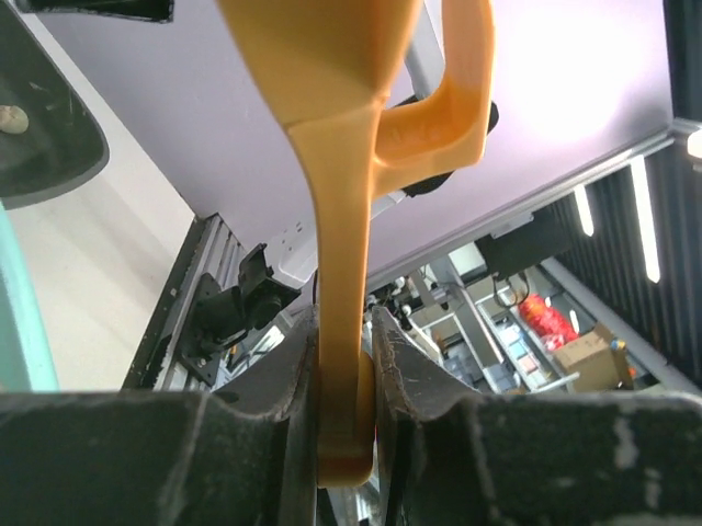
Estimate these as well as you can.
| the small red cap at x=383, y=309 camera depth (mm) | not in this picture |
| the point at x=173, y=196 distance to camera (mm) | 726 |
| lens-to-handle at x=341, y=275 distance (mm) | 91 |
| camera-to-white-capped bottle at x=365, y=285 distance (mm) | no white-capped bottle in view |
